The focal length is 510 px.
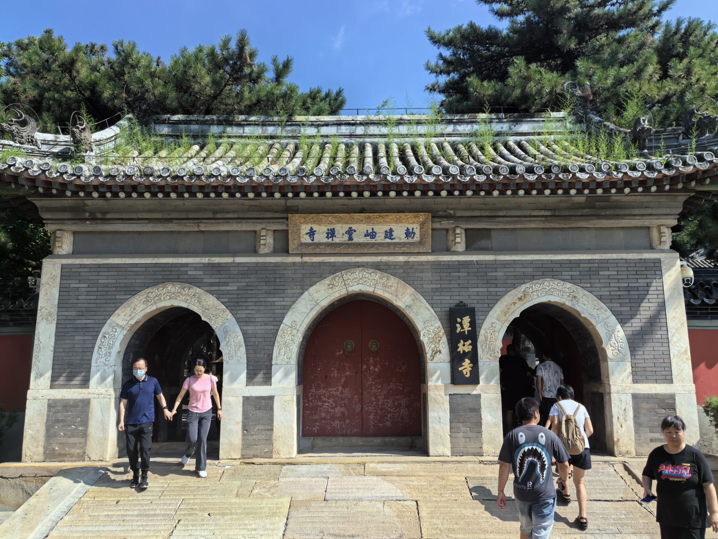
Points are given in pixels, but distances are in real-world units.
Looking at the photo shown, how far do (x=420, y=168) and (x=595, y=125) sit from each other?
408cm

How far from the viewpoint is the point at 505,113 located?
39.2 ft

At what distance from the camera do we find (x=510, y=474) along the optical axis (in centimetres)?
684

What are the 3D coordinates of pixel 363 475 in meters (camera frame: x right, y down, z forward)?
(0.05, 2.54, 6.25)

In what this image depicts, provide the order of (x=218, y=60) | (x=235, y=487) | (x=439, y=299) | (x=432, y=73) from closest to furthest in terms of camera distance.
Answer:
(x=235, y=487) < (x=439, y=299) < (x=218, y=60) < (x=432, y=73)

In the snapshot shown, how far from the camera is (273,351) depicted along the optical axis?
6984 mm

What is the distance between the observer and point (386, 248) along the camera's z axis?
718cm

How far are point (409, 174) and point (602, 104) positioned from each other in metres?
6.53

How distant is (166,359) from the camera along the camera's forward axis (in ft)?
28.9

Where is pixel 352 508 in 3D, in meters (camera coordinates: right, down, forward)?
(-0.07, 2.59, 5.48)

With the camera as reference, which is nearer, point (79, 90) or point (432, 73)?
point (79, 90)

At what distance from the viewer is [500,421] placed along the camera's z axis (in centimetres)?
678

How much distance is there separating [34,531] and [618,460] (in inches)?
267

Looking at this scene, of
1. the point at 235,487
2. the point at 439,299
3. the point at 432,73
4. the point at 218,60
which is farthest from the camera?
the point at 432,73

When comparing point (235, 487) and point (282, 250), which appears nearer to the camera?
point (235, 487)

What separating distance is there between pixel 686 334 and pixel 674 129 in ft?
9.94

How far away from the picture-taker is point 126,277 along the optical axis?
7.20 meters

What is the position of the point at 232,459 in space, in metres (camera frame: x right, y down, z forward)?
(-1.69, 2.52, 6.73)

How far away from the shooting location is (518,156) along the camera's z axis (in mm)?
7891

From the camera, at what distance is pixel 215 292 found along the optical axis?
7148 millimetres

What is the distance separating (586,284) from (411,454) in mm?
3433

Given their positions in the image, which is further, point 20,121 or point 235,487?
point 20,121

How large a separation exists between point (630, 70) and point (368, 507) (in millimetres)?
10581
